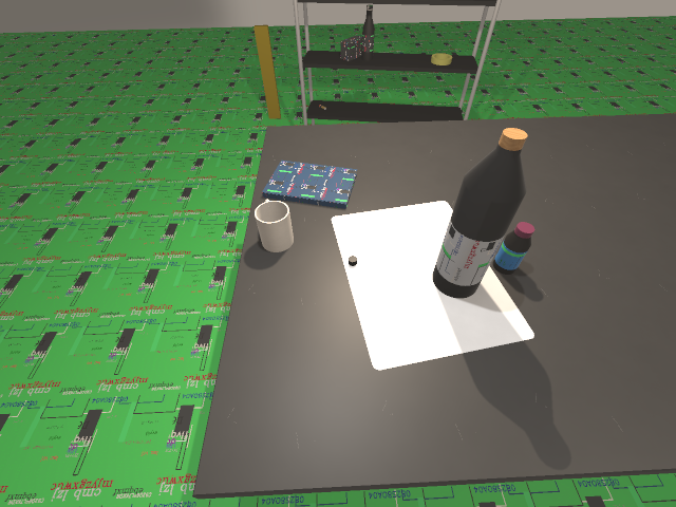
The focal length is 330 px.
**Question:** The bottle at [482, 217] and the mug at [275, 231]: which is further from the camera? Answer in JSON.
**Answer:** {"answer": "mug"}

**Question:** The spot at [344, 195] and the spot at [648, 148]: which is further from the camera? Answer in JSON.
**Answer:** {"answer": "spot at [648, 148]"}

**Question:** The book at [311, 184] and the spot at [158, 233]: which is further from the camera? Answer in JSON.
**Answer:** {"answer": "spot at [158, 233]"}

